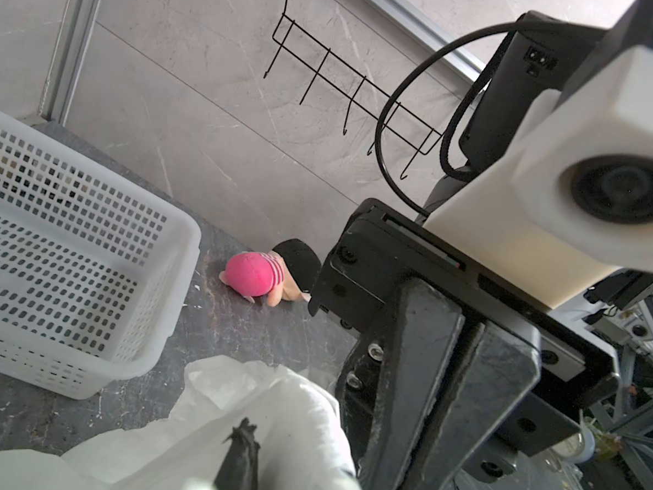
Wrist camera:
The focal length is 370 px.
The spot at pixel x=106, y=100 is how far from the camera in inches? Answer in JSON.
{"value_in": 26.7}
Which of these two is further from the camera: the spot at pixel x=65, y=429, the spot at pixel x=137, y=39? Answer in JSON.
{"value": "spot at pixel x=137, y=39"}
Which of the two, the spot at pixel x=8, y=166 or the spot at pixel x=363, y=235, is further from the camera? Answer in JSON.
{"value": "spot at pixel x=8, y=166"}
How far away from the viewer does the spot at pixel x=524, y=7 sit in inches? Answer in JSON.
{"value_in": 24.9}
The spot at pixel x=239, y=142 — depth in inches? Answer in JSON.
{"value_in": 28.4}
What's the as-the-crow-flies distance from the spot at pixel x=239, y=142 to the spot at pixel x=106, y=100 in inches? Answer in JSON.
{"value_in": 10.7}
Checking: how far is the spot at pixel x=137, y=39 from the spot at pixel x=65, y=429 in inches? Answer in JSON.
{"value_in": 24.1}
